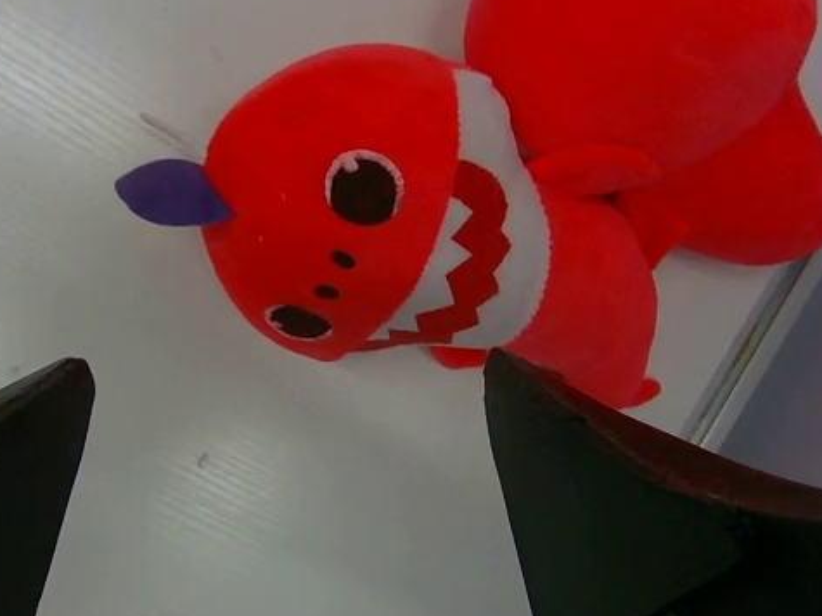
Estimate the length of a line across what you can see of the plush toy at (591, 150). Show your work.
Actual span ≈ 20.9 cm
Opposite edges: (291, 348), (814, 4)
Apparent span = √((814 - 291)² + (348 - 4)²) = 626 px
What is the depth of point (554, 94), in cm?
23.2
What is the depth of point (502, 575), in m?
0.325
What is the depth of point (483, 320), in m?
0.234
